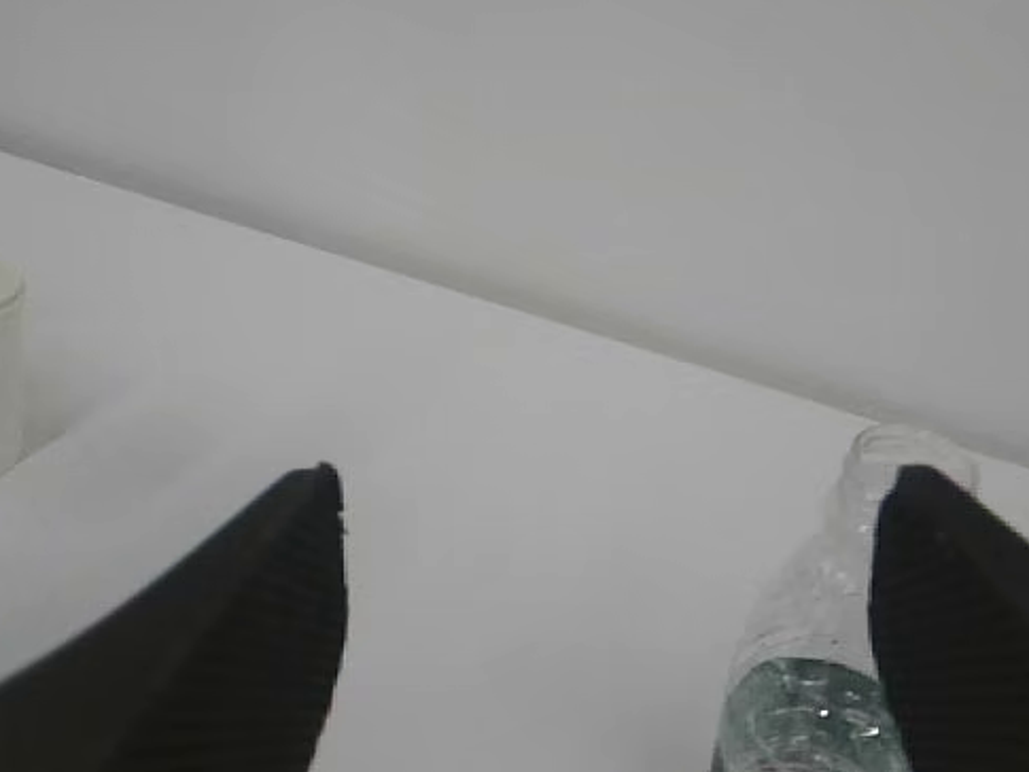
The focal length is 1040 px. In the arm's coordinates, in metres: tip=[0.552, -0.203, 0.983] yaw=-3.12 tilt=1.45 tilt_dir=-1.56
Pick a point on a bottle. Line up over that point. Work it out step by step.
Bottle: at (809, 762)
Going straight down, the gripper lands: below the image
Error right in the image ≈ 0.067 m
Error up in the image ≈ 0.068 m
Image right, in the arm's axes = (cos(yaw), sin(yaw)) = (cos(-3.12), sin(-3.12)) = (-1.000, -0.022)
Image up, in the arm's axes = (-sin(yaw), cos(yaw)) = (0.022, -1.000)
Move = error right × image right + error up × image up = 0.067 × (-1.000, -0.022) + 0.068 × (0.022, -1.000) = (-0.066, -0.069) m
Target = tip + move = (0.552, -0.203) + (-0.066, -0.069) = (0.486, -0.272) m
Distance to move = √((-0.066)² + (-0.069)²) = 0.095 m
Lined up before moving (within 0.02 m)? 0.095 ≥ 0.02, so no
